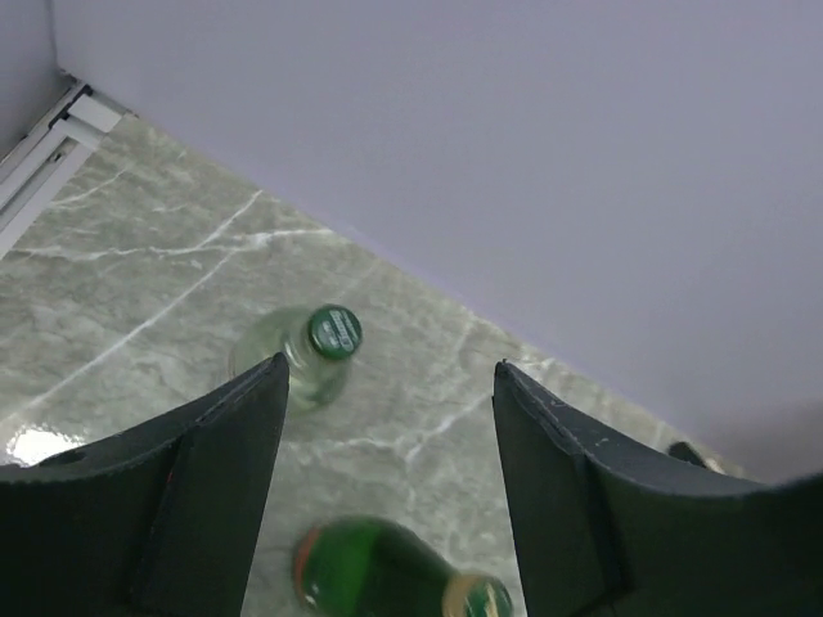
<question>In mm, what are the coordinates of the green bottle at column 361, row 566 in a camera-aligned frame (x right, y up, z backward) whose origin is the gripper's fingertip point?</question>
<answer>(-20, -120, -121)</answer>
